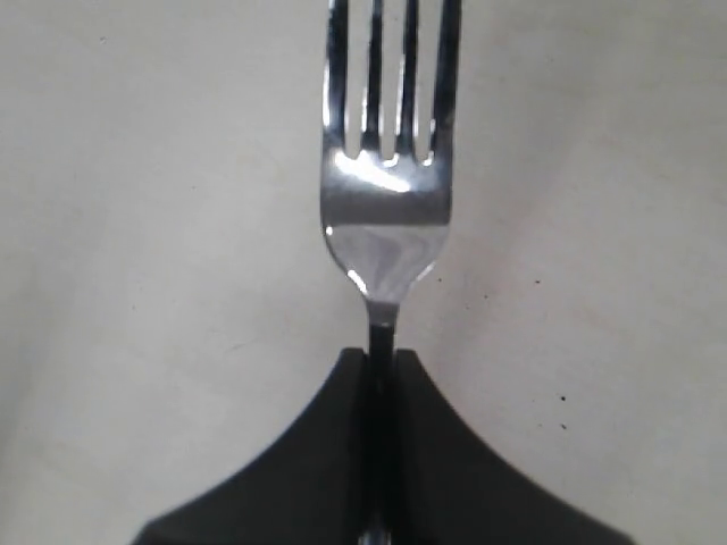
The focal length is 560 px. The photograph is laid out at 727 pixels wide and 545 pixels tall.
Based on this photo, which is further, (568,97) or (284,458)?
(568,97)

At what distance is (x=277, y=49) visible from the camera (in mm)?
188

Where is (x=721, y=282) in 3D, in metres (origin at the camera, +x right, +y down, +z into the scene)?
(0.123, 0.011, 0.194)

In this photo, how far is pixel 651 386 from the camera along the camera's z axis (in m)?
0.195

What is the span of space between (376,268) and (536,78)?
11.3 centimetres

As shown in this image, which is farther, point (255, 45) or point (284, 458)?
point (255, 45)

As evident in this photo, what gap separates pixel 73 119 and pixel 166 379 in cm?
9.3

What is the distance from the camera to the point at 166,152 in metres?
0.190

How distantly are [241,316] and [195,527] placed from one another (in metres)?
0.141

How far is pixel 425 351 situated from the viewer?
0.194 meters

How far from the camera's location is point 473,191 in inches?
7.53

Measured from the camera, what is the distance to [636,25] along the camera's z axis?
18.9 cm

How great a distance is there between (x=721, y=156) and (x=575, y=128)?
1.99 inches

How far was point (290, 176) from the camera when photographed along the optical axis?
19.1cm

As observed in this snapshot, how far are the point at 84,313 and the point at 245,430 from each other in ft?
0.223

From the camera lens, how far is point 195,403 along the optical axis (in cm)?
19.4

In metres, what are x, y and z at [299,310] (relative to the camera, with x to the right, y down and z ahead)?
(-0.022, 0.021, 0.193)

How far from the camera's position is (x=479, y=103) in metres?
0.190

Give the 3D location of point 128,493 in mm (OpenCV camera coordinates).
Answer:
(-81, 84, 195)

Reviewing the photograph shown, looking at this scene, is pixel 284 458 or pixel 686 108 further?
pixel 686 108

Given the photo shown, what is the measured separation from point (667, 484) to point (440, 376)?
88 mm
